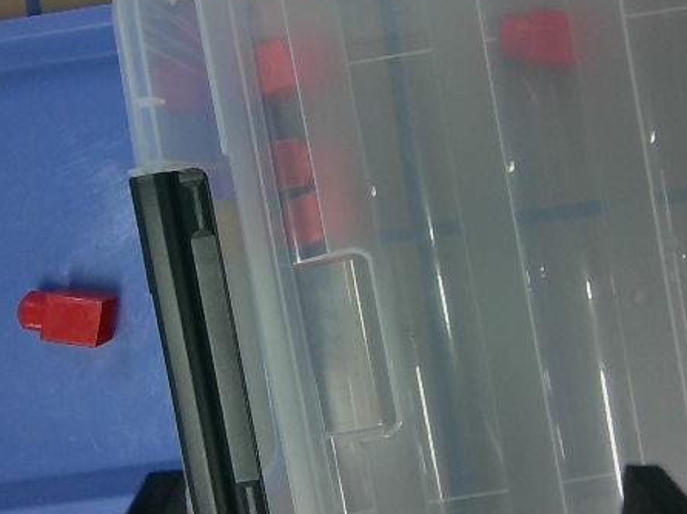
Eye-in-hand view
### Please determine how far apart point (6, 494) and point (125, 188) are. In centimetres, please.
22.6 cm

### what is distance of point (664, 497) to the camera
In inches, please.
5.1 in

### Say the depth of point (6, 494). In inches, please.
19.6 in

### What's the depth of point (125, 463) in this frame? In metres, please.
0.501 m

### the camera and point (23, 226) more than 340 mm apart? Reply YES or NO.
YES

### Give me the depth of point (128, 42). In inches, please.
12.3 in

